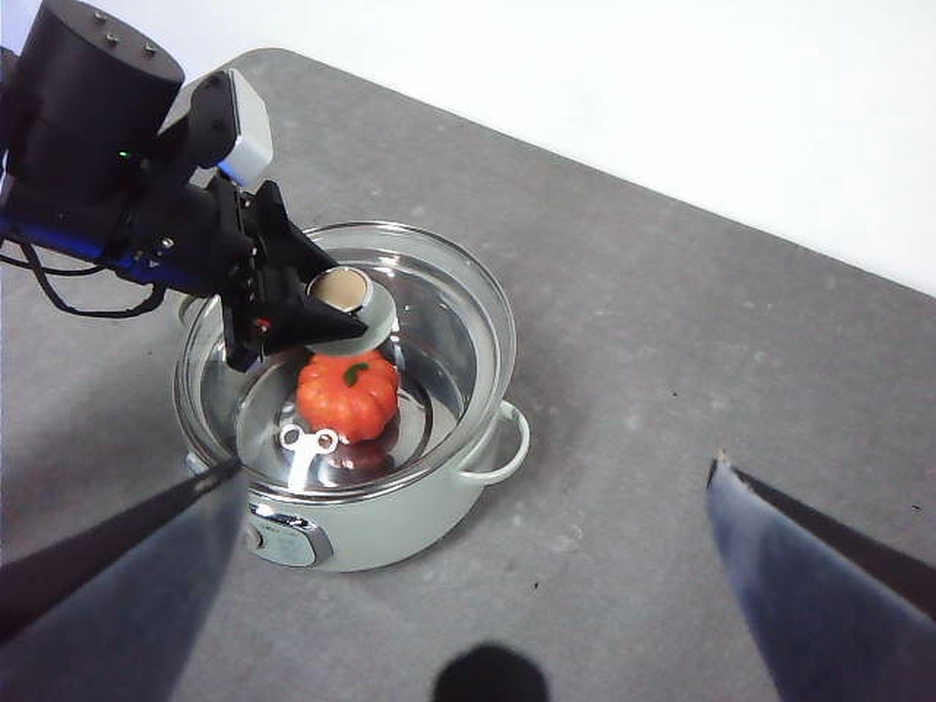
L/R of the orange pumpkin at pixel column 347, row 394 w.r.t. gripper:
left
fingertips to the orange pumpkin at pixel column 347, row 394 along approach axis (mm):
342
